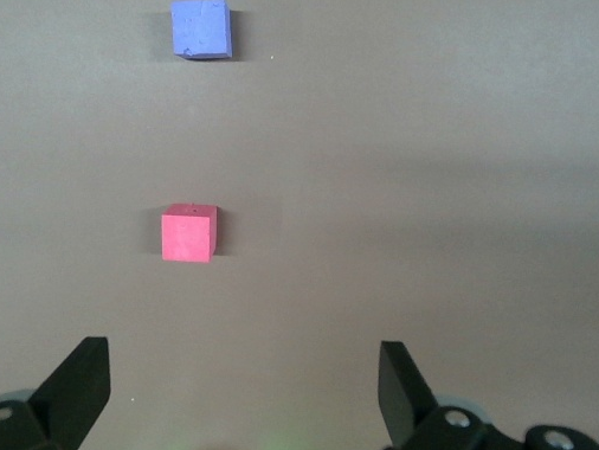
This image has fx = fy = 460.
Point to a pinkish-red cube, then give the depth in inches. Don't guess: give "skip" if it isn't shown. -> (188,232), 22 inches
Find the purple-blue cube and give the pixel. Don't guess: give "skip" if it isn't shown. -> (201,29)
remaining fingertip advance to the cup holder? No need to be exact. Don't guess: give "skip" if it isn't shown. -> skip
